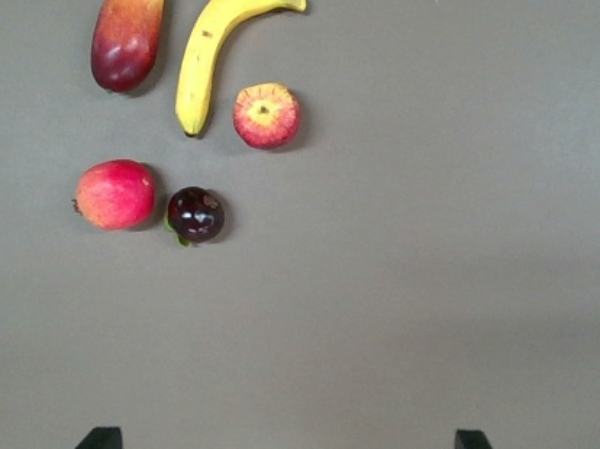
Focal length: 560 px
Q1. With the banana as the fixed target, is the apple moved down or up in the image? Format: JSON
A1. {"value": "up"}

Q2. With fingers that open to 99 mm, is the apple narrow enough for the gripper to close around it? Format: JSON
A2. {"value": true}

